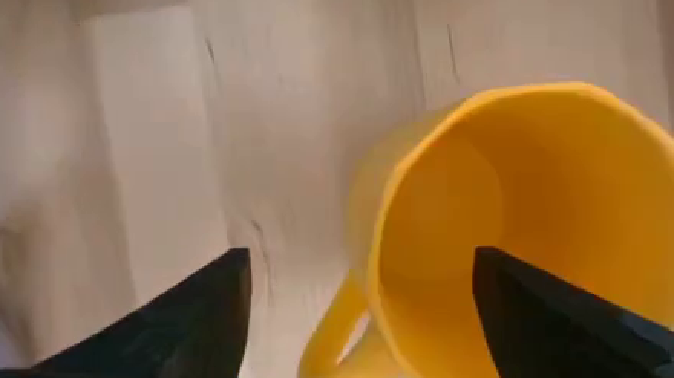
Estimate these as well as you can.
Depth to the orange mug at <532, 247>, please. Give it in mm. about 190 mm
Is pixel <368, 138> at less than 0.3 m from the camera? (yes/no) yes
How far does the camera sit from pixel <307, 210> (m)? about 0.211 m
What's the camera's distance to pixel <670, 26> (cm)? about 22.4 cm
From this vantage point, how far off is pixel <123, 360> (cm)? about 6.0 cm
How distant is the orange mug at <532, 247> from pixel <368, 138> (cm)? about 7.7 cm
